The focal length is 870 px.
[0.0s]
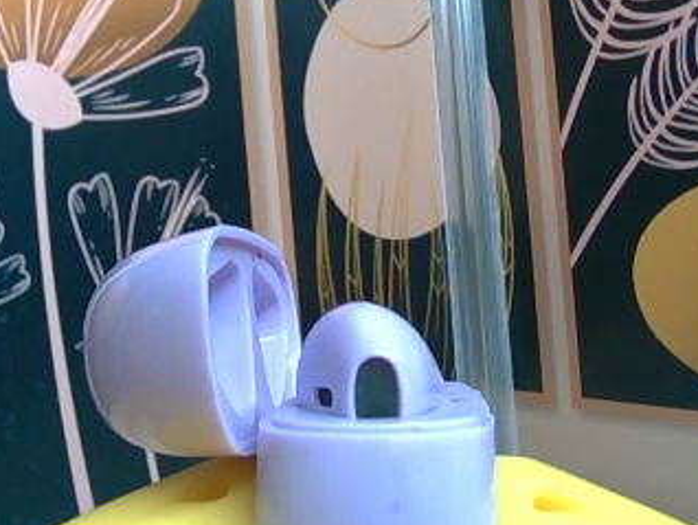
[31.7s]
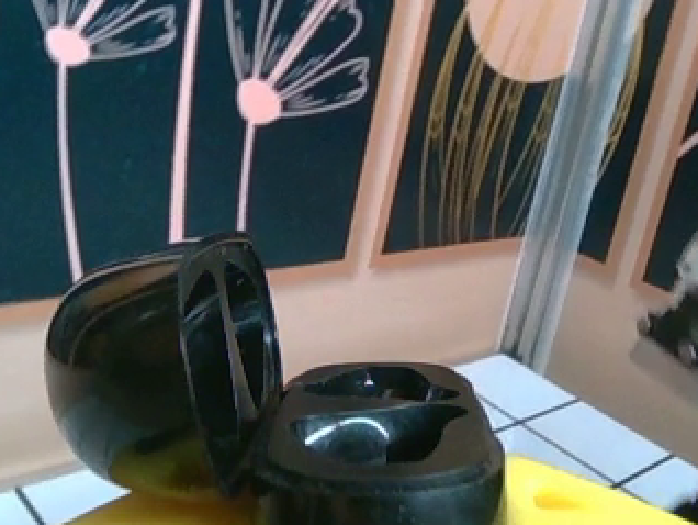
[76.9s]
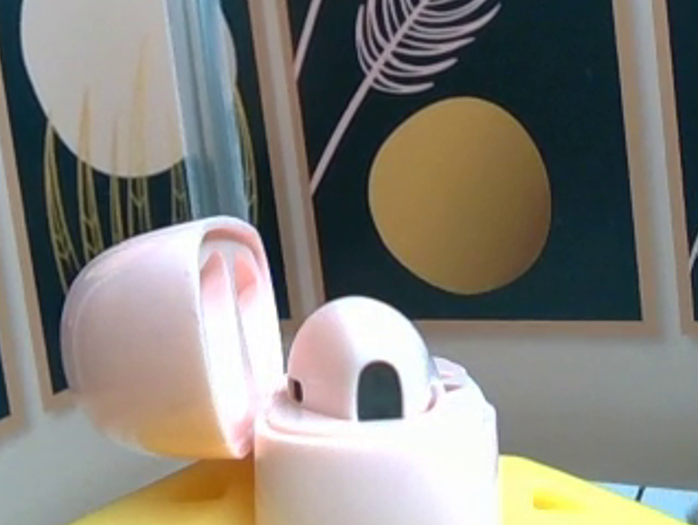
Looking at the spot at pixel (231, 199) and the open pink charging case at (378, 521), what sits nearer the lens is the open pink charging case at (378, 521).
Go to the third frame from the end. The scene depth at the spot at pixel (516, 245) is 88.0 cm.
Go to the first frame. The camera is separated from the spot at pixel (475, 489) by 6.8 cm.
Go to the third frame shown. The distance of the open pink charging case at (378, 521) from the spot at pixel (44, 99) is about 72.2 cm.
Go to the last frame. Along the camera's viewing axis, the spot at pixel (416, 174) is 80.7 cm out.
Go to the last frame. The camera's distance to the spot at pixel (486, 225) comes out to 78.4 cm.
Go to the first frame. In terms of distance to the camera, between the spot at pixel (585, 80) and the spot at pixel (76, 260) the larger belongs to the spot at pixel (585, 80).
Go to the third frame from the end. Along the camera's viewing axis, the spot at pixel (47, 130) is 57.9 cm out.
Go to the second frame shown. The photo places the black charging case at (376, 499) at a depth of 6.6 cm.
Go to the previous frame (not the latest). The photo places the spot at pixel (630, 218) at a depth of 85.7 cm.
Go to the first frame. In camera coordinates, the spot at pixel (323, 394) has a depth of 7.6 cm.
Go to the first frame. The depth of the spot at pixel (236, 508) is 7.8 cm.
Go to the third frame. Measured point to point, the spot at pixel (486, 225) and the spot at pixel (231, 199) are 26.9 cm apart.
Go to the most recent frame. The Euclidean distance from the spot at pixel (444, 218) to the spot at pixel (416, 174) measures 4.9 cm.
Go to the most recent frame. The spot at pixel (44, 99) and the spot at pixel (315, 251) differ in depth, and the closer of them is the spot at pixel (44, 99).
